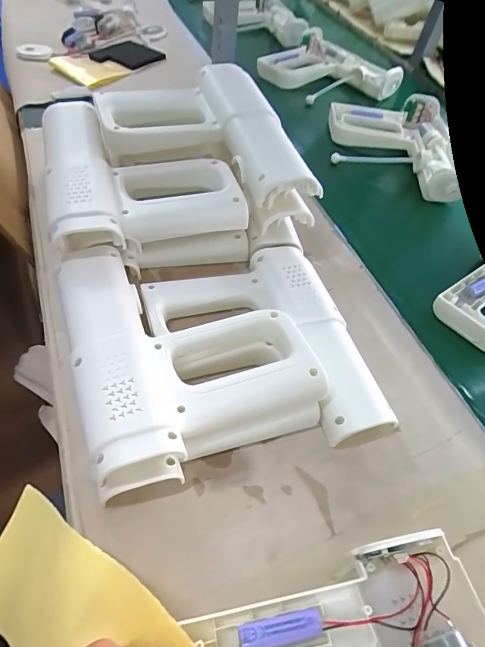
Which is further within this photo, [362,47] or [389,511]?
[362,47]

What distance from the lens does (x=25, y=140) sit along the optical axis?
0.55 metres

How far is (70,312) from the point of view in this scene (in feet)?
1.10

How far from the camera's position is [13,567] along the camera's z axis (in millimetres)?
311

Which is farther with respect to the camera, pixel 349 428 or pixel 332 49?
pixel 332 49

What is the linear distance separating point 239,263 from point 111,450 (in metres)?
0.25

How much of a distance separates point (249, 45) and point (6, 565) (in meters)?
0.97

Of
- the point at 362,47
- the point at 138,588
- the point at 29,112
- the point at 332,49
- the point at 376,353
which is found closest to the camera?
the point at 138,588

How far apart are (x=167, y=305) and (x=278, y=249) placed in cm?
13.0

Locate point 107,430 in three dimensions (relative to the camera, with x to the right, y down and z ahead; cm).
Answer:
(-9.0, 7.2, 26.8)

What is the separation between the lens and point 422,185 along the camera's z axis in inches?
22.29

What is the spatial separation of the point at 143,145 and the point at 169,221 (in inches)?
3.89

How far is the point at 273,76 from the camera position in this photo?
0.72 metres

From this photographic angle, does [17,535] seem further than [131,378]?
Yes

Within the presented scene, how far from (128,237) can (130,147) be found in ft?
0.35

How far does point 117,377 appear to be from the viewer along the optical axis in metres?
0.29

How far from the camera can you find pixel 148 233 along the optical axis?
0.38 meters

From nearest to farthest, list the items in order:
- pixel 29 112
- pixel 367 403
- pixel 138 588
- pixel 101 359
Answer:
pixel 138 588 < pixel 101 359 < pixel 367 403 < pixel 29 112

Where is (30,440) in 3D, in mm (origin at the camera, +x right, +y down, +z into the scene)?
(-344, 190, 650)

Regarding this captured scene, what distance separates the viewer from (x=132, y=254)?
40.4 cm

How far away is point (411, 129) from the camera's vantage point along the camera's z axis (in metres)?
0.64

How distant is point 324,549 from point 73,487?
7.50 inches

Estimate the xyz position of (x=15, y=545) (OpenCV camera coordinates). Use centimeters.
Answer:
(-17.8, 17.4, 31.5)
